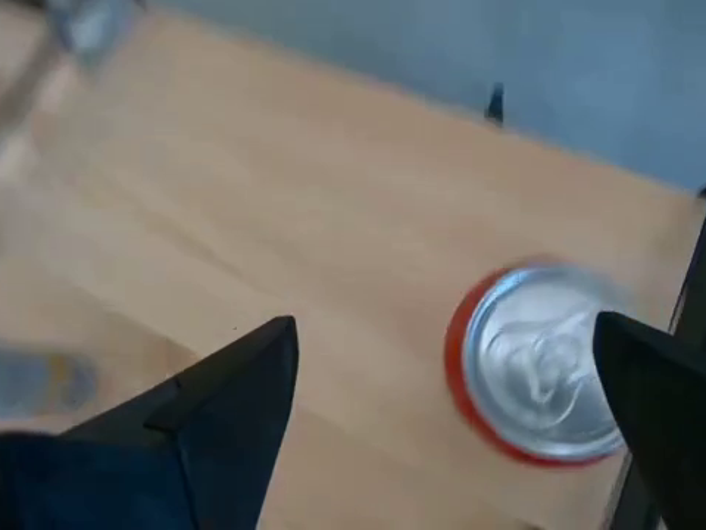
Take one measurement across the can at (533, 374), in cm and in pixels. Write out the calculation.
True size ≈ 10.2 cm
Opposite edges: (532, 462), (536, 264)
Size in pixels = √((536 − 532)² + (462 − 264)²) = 198 px
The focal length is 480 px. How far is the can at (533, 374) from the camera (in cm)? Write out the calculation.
Depth = focal length × true size / size in pixels = 480 × 10.2 / 198 = 24.7 cm
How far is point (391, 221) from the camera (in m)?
0.278
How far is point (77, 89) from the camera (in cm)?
32.4
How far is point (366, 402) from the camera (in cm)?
25.4
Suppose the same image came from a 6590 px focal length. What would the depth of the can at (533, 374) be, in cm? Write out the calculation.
Depth = focal length × true size / size in pixels = 6590 × 10.2 / 198 = 339.5 cm
